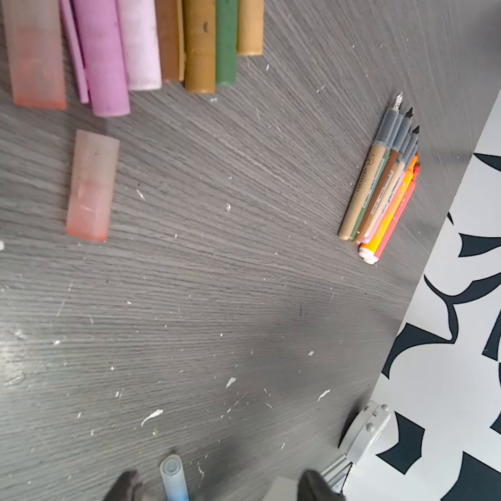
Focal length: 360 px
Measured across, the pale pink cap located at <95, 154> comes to 0.6 inches.
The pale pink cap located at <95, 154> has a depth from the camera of 5.1 inches.
